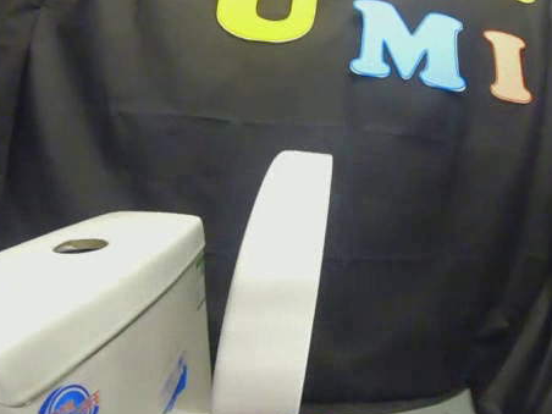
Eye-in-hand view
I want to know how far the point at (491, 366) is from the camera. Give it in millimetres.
1185 millimetres
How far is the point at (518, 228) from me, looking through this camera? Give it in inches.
44.8 inches
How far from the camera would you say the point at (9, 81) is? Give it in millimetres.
823 millimetres
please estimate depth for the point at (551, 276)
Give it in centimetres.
105.6 centimetres
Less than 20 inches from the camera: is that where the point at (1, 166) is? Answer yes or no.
no
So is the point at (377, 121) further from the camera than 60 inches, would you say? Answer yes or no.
no
